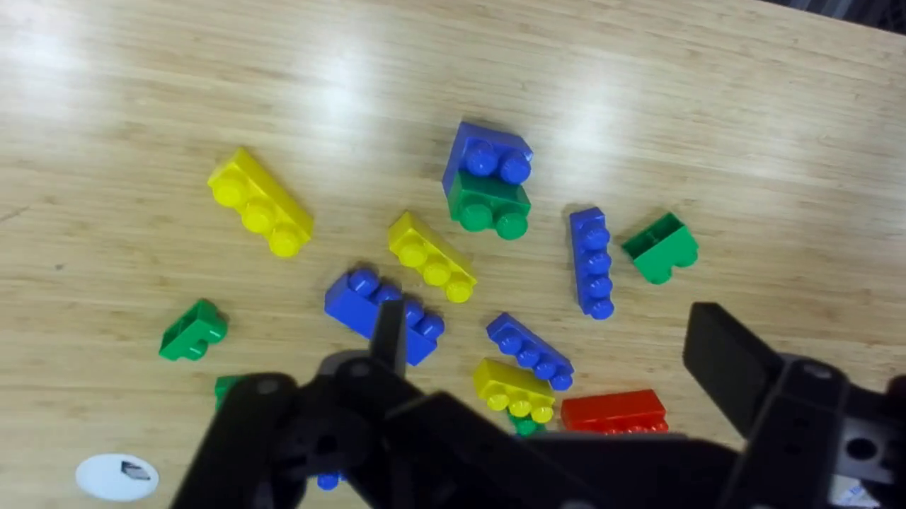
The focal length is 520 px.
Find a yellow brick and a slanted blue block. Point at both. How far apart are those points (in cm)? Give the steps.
Yellow brick: pixel (246, 189), depth ≈ 43.9 cm
Slanted blue block: pixel (589, 232), depth ≈ 51.9 cm
Offset across the image ≈ 31.3 cm
Depth offset = 51.9 − 43.9 = 8.0 cm
Total distance = √(offset across the image² + depth offset²) = √(31.3² + 8.0²) = 32.3 cm
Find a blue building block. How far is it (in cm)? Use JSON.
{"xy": [539, 358], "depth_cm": 60.6}
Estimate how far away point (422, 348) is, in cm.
57.6
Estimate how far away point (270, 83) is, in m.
0.436
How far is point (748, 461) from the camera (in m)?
0.079
